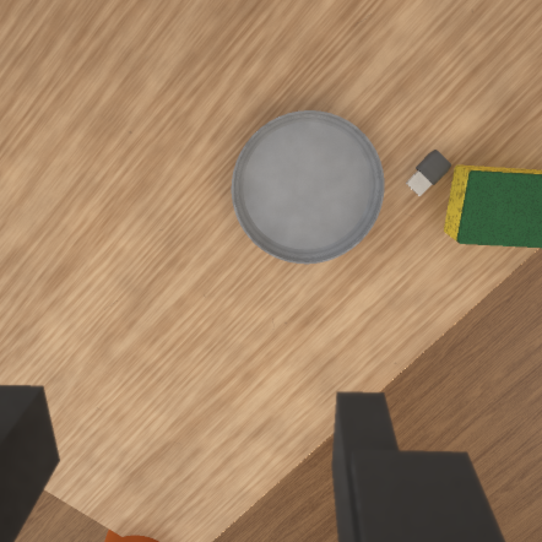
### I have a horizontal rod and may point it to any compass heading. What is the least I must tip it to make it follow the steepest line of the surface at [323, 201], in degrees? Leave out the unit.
0

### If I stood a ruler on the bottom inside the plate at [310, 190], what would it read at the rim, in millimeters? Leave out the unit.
14

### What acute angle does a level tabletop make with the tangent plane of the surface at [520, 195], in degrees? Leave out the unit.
0

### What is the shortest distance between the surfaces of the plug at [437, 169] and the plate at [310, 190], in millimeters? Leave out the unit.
23

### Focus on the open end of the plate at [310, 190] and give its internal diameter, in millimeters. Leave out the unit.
132

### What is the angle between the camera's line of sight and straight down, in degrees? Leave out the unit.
19

